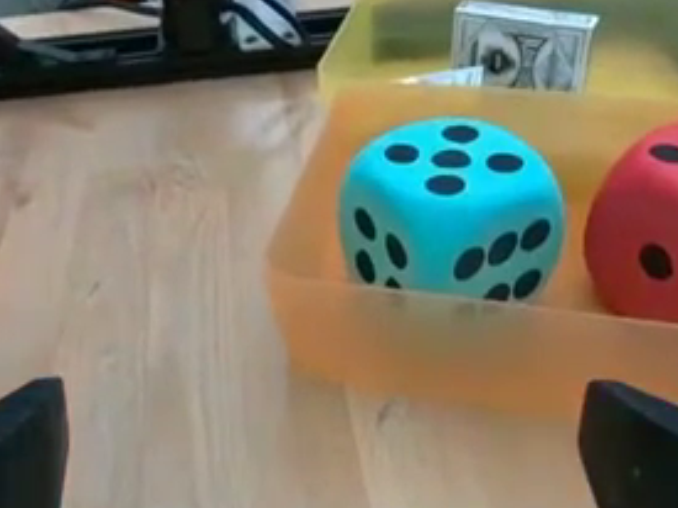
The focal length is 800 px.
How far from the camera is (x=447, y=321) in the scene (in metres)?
0.328

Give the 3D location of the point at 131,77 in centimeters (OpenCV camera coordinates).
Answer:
(-16.4, -13.9, 62.2)

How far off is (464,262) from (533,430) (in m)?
0.077

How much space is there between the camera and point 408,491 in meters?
0.322

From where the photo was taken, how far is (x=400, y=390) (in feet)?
1.196

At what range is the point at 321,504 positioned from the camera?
0.317 m

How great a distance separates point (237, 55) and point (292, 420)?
1.186ft

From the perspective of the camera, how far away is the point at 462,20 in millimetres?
556

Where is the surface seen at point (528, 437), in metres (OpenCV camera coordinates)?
(0.079, 0.078, 0.345)

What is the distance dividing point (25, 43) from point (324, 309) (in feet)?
1.376

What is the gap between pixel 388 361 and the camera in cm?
35.3

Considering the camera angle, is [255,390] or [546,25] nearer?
[255,390]

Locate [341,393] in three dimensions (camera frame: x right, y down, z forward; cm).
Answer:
(0.0, 6.4, 36.6)

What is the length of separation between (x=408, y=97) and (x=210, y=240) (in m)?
0.139

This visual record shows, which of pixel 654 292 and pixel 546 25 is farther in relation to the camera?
pixel 546 25

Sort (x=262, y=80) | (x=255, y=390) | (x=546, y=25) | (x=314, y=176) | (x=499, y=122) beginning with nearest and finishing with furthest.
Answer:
(x=255, y=390), (x=314, y=176), (x=499, y=122), (x=546, y=25), (x=262, y=80)

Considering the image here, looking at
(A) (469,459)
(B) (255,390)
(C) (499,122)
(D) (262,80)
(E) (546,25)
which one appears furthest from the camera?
(D) (262,80)

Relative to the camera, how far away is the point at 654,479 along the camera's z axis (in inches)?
3.71

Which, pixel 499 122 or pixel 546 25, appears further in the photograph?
pixel 546 25

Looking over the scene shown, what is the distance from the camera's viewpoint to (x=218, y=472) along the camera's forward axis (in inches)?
12.97

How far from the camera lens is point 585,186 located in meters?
0.473

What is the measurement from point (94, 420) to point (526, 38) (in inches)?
14.51

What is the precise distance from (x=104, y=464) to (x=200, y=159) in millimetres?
256
